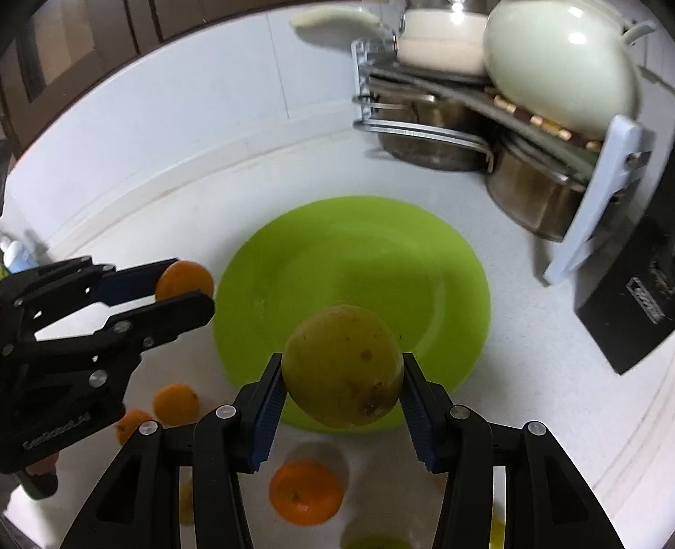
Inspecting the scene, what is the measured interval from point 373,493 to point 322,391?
0.355 feet

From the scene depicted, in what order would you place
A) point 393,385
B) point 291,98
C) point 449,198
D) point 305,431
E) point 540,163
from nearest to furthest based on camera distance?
point 393,385
point 305,431
point 540,163
point 449,198
point 291,98

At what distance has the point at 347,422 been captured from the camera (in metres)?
0.090

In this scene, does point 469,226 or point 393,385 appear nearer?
point 393,385

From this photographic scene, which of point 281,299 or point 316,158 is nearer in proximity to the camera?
point 281,299

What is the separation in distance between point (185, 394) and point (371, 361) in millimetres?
152

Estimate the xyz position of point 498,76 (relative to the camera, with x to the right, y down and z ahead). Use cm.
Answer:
(13.3, -16.8, 15.6)

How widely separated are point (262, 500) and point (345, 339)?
0.143 m

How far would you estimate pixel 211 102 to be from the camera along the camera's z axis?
0.339 m

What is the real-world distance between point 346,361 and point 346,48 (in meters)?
0.473

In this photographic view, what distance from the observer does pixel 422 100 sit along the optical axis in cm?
25.8

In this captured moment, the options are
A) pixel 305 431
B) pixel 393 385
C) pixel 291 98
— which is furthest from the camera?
pixel 291 98

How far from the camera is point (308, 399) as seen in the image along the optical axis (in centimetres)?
9.1

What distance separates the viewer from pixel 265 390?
0.088 m

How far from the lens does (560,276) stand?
0.577 ft

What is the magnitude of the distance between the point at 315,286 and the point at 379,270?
5.6 centimetres

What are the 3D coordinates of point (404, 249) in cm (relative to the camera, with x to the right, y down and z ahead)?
(6.1, -2.3, 24.3)

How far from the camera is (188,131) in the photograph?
35.7 cm

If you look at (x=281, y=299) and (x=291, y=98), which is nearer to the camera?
(x=281, y=299)

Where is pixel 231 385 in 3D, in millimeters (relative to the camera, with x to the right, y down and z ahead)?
(-82, 84, 188)

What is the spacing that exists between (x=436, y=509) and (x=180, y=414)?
185 millimetres

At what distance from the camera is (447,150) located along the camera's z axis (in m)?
0.302

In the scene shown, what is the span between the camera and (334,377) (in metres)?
0.087
